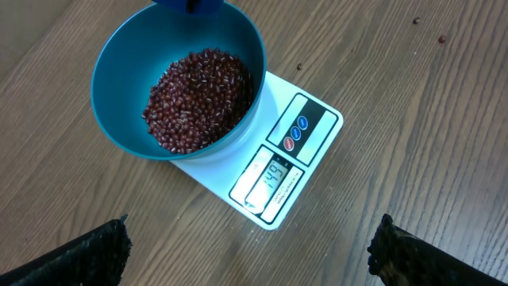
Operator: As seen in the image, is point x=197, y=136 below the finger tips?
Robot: no
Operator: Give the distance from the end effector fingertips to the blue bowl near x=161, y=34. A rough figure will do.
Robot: 26 centimeters
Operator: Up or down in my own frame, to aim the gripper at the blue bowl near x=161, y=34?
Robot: up
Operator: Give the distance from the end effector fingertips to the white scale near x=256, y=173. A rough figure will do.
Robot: 18 centimeters
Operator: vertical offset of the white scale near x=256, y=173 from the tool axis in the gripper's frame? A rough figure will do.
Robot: 8 centimeters down
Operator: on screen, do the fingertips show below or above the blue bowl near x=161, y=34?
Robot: below
